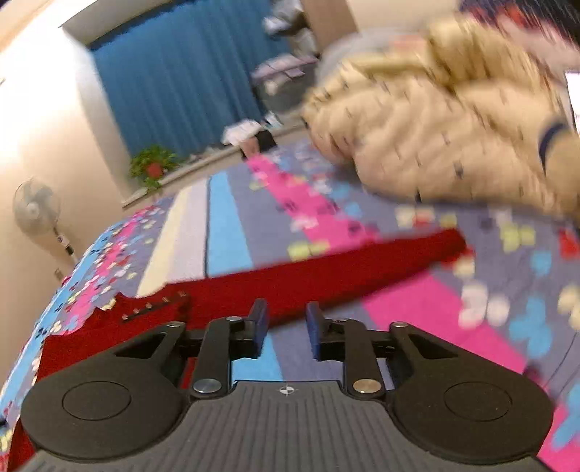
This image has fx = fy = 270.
What's the depth to the blue curtain at (181, 84)?
A. 4.26 m
B. 2.10 m
B.
Camera-to-point (132, 103) range?
A. 8.56 m
B. 4.20 m
C. 2.06 m
D. 17.48 m
C.
Taking depth into account, what's the distance between point (102, 203) and point (160, 216)?
A. 0.77 m
B. 0.52 m
C. 1.14 m
D. 1.69 m
C.
How far into the scene is the potted plant at (152, 167), counting from the camera?
A. 1.04 m
B. 0.55 m
C. 1.97 m
D. 0.29 m
C.
depth from camera for the beige star-print duvet at (446, 123)
A. 0.41 m
B. 0.20 m
A.
In terms of distance from the camera, does point (160, 216) exceed point (133, 192)?
A. No
B. Yes
A.
I need the actual distance from the bedspread at (232, 225) to the beige star-print duvet at (446, 123), not the on-screen one.
A. 0.29 m
B. 0.57 m
B.
Which is farther away in this picture, the bedspread at (232, 225) or point (214, 39)?
A. point (214, 39)
B. the bedspread at (232, 225)
A.
